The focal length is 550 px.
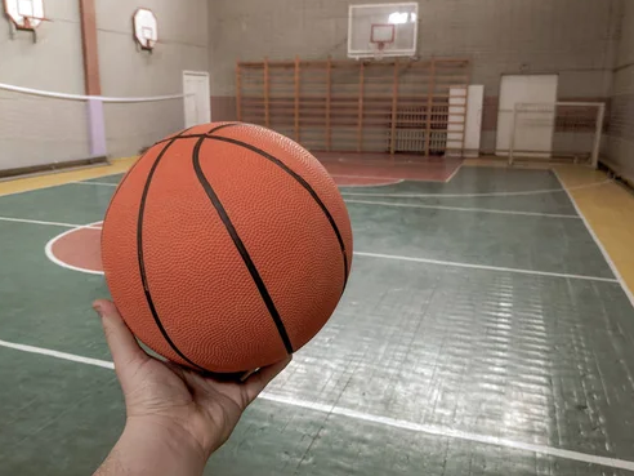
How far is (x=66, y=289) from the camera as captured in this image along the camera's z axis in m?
3.80

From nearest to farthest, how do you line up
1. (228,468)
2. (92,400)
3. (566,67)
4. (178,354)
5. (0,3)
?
1. (178,354)
2. (228,468)
3. (92,400)
4. (0,3)
5. (566,67)

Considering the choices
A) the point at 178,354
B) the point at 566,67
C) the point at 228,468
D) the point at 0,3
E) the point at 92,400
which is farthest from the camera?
the point at 566,67

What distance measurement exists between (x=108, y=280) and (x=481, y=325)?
95.3 inches

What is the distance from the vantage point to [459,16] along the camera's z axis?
12793mm

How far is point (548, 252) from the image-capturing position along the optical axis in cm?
489

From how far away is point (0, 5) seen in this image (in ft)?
27.6

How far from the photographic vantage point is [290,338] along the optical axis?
4.91 ft

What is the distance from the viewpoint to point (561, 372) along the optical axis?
2785 millimetres

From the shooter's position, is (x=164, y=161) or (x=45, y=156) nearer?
(x=164, y=161)

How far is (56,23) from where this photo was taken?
9549 millimetres

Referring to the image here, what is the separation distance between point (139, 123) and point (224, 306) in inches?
459

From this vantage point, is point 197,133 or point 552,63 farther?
point 552,63

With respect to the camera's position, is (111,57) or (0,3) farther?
(111,57)

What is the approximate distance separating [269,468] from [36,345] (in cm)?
167

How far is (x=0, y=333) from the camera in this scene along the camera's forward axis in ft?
10.2

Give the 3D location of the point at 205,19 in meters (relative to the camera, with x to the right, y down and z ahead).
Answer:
(-2.96, -5.78, 14.39)

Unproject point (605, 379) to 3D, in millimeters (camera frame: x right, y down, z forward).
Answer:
(1415, 696, 2706)

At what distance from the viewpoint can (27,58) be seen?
9026 mm

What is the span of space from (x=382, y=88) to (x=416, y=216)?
320 inches

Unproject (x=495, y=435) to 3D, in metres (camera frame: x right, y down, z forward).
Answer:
(0.73, 0.81, 2.26)

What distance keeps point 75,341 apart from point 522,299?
2850 millimetres

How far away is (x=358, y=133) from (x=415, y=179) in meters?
4.86
